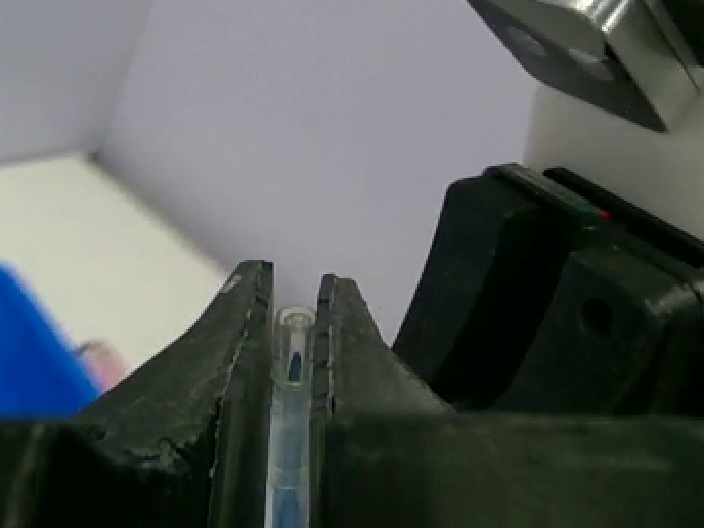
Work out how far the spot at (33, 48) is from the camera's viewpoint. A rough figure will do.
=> 81 centimetres.
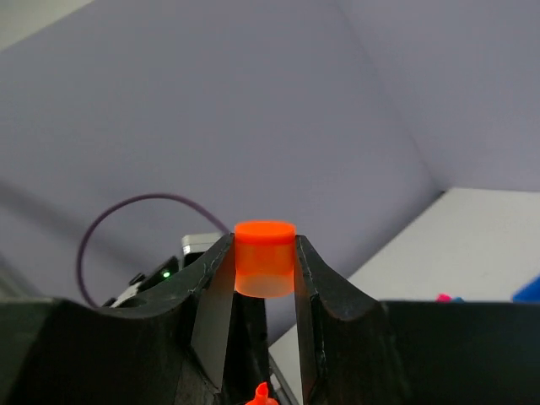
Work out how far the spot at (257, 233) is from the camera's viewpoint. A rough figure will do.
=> 13 centimetres.
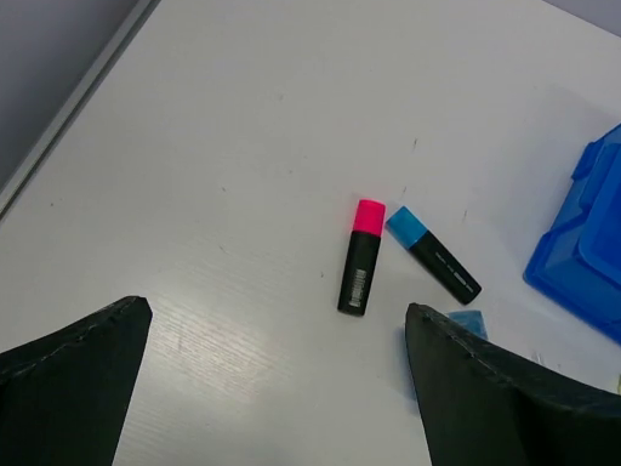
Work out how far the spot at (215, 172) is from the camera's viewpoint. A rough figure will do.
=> 44 centimetres.
